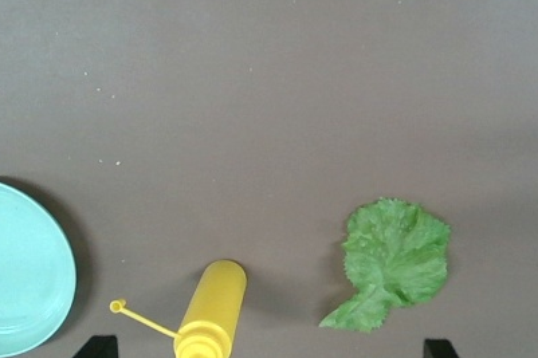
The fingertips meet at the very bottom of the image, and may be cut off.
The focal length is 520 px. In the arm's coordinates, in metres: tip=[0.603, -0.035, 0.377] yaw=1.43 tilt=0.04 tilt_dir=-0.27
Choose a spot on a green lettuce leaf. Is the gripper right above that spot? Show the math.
Green lettuce leaf: pixel (395, 247)
Spot straight below the gripper: (298, 161)
Offset right in the image ~ 0.100 m
Offset up in the image ~ -0.093 m
Image right, in the arm's axes = (cos(yaw), sin(yaw)) = (cos(1.43), sin(1.43)) = (0.140, 0.990)
Image up, in the arm's axes = (-sin(yaw), cos(yaw)) = (-0.990, 0.140)
Move = offset right * image right + offset up * image up = 0.100 * (0.140, 0.990) + (-0.093) * (-0.990, 0.140) = (0.106, 0.086) m
Target = tip + move = (0.603, -0.035) + (0.106, 0.086) = (0.709, 0.051) m
Distance to move = sqrt(0.106**2 + 0.086**2) = 0.136 m
Lined up (within 0.02 m)? 0.136 >= 0.02, so no
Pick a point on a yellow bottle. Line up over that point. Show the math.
Yellow bottle: pixel (204, 337)
Spot straight below the gripper: (298, 161)
Offset right in the image ~ -0.074 m
Offset up in the image ~ -0.119 m
Image right, in the arm's axes = (cos(yaw), sin(yaw)) = (cos(1.43), sin(1.43)) = (0.140, 0.990)
Image up, in the arm's axes = (-sin(yaw), cos(yaw)) = (-0.990, 0.140)
Move = offset right * image right + offset up * image up = -0.074 * (0.140, 0.990) + (-0.119) * (-0.990, 0.140) = (0.107, -0.090) m
Target = tip + move = (0.603, -0.035) + (0.107, -0.090) = (0.710, -0.125) m
Distance to move = sqrt(0.107**2 + (-0.090)**2) = 0.140 m
Lined up before the move (within 0.02 m)? 0.140 >= 0.02, so no
